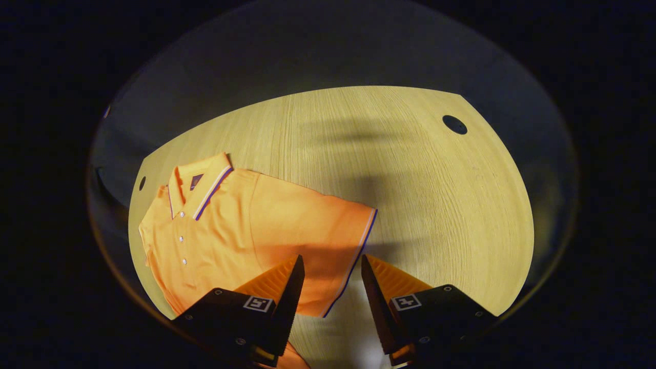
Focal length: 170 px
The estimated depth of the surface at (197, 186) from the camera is 20.3 cm.
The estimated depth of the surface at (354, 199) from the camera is 18.3 cm.
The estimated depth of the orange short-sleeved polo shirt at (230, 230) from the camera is 17.9 cm.
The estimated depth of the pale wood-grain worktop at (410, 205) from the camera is 17.2 cm.
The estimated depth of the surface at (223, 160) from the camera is 22.1 cm.
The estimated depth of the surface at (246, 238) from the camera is 17.4 cm.
